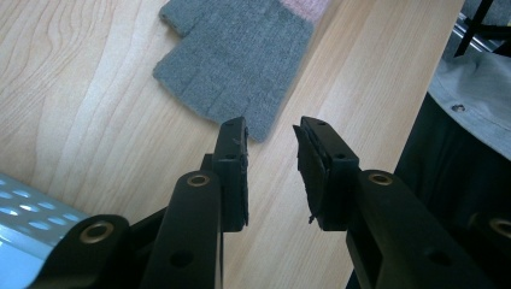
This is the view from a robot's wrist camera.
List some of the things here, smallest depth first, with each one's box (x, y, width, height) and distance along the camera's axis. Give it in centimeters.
- light blue plastic basket: [0, 173, 88, 116], 12.0 cm
- gray knit glove: [153, 0, 176, 142], 20.0 cm

